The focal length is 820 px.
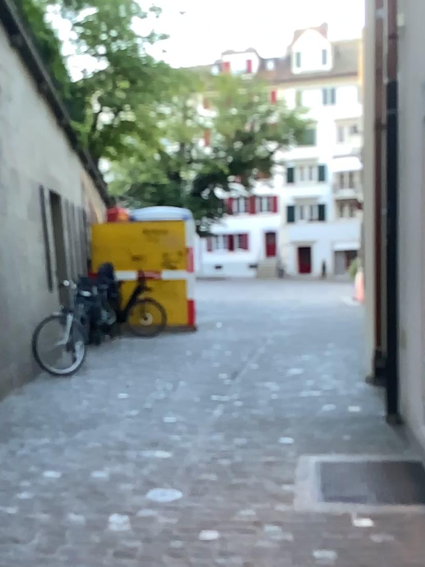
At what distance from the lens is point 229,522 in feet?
12.7

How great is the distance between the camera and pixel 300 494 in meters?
4.25

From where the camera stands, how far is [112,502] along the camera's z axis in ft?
13.6

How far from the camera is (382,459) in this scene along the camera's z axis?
4.92m

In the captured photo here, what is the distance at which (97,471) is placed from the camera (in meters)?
4.72
